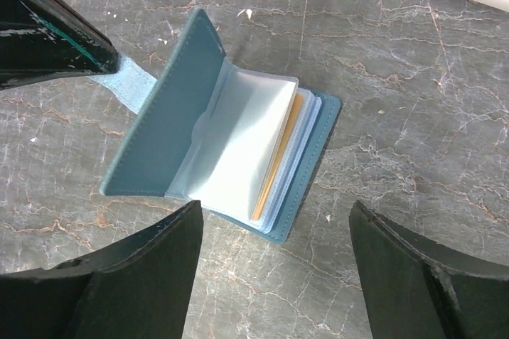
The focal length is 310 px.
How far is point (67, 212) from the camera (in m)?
0.254
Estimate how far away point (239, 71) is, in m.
0.201
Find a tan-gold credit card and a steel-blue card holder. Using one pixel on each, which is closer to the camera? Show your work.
Tan-gold credit card: pixel (298, 99), depth: about 19.8 cm
Steel-blue card holder: pixel (156, 145), depth: about 16.4 cm
Depths: 16.4 < 19.8
Closer: steel-blue card holder
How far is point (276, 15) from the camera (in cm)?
22.1
